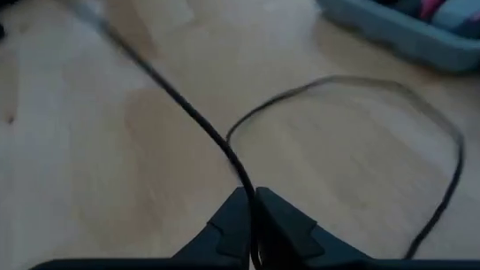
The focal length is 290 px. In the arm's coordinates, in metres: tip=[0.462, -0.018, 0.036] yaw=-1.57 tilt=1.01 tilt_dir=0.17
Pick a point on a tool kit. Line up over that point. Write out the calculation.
Tool kit: pixel (465, 45)
Spot straight below the gripper: (264, 231)
Error right in the picture ≈ 0.106 m
Error up in the picture ≈ 0.072 m
Picture right, in the arm's axes = (cos(yaw), sin(yaw)) = (cos(-1.57), sin(-1.57)) = (0.001, -1.000)
Picture up, in the arm's axes = (-sin(yaw), cos(yaw)) = (1.000, 0.001)
Move = error right · picture right + error up · picture up = 0.106 · (0.001, -1.000) + 0.072 · (1.000, 0.001) = (0.072, -0.106) m
New position = tip + move = (0.462, -0.018) + (0.072, -0.106) = (0.534, -0.124) m
Length of the move = √(0.072² + (-0.106)²) = 0.128 m
Lined up already (within 0.02 m)? 0.128 ≥ 0.02, so no
